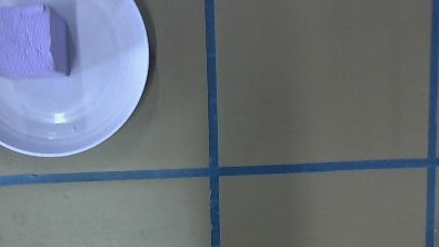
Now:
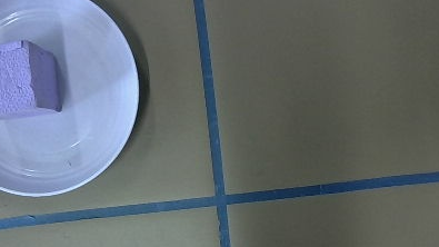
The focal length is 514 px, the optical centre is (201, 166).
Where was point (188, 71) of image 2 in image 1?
[193, 49]
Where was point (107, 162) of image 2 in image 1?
[113, 129]
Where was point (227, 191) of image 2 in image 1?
[220, 164]
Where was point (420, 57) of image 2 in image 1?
[401, 56]
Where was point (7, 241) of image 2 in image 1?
[7, 198]
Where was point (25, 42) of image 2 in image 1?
[46, 7]
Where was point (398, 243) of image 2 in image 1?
[366, 219]
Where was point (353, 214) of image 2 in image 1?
[331, 191]
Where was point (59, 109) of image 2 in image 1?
[68, 74]
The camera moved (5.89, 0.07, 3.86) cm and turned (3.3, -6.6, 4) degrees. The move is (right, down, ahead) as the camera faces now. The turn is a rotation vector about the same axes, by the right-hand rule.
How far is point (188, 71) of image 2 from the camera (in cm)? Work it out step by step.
Same point in image 1: (193, 49)
Lens distortion: small
Corrected for the turn = (193, 49) rotated by (-3.3, 6.6, -4) degrees = (245, 78)
Shift in x = 245 - 188 = 57 px
Pixels from centre = 245 - 201 = 44 px
Depth = (focal length * move right - pixels from centre * move ahead) / shift = (514 * 5.89 - 44 * 3.86) / 57 = (3027.46 - 169.84) / 57 = 2857.62 / 57 = 50.1 cm
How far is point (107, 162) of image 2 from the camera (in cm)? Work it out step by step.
Same point in image 1: (113, 129)
Lens distortion: small
Corrected for the turn = (113, 129) rotated by (-3.3, 6.6, -4) degrees = (172, 163)
Shift in x = 172 - 107 = 65 px
Pixels from centre = 172 - 201 = -29 px
Depth = (focal length * move right - pixels from centre * move ahead) / shift = (514 * 5.89 - (-29) * 3.86) / 65 = (3027.46 - (-111.94)) / 65 = 3139.4 / 65 = 48.3 cm
